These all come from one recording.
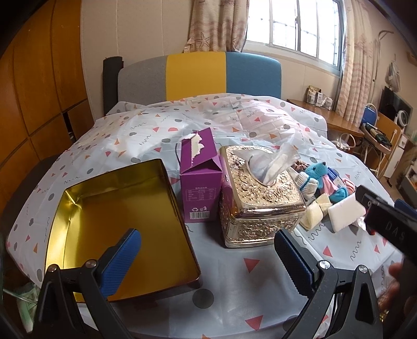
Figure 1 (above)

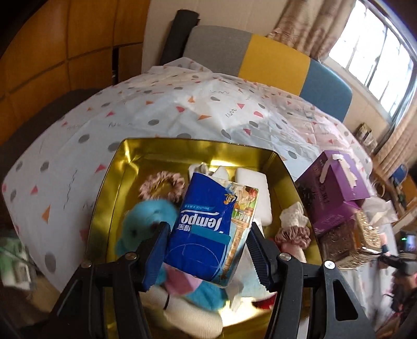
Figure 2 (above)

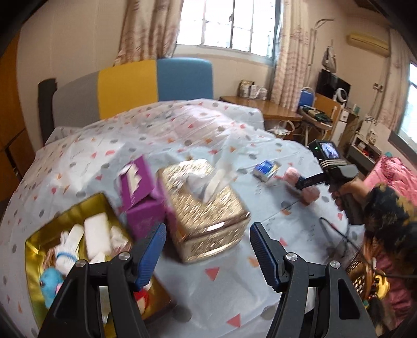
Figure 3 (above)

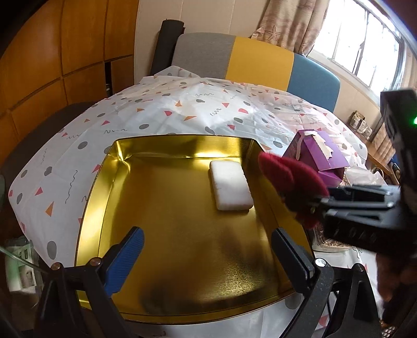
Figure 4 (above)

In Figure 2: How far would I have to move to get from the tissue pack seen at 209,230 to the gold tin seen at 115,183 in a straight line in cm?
18.0 cm.

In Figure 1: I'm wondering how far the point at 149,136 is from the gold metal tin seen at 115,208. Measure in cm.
31.9 cm.

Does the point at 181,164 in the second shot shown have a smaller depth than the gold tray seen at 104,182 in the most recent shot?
No.

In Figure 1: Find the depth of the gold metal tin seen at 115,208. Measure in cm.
31.4 cm.

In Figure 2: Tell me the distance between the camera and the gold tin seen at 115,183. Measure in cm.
21.1 cm.

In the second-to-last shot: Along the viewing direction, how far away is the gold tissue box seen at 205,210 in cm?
23.6 cm.

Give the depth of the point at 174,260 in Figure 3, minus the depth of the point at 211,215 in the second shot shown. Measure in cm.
16.6 cm.

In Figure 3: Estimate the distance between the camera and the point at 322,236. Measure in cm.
31.1 cm.

